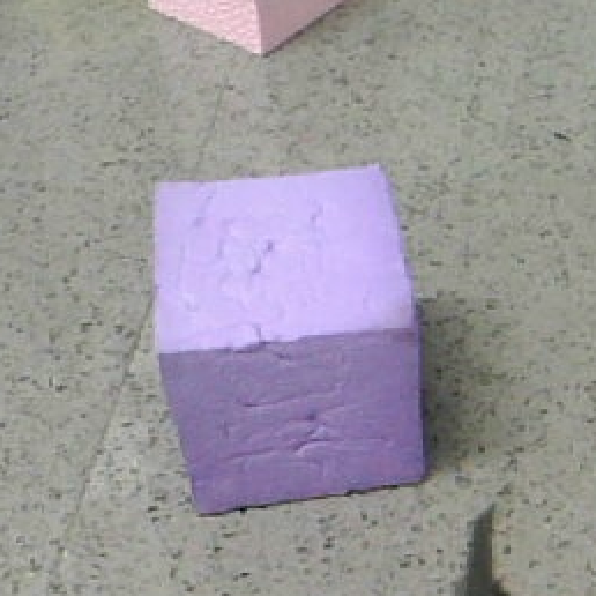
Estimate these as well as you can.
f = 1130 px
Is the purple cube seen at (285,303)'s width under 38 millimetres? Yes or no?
no
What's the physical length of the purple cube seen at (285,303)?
8.1 centimetres
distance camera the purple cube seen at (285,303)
25.8 centimetres
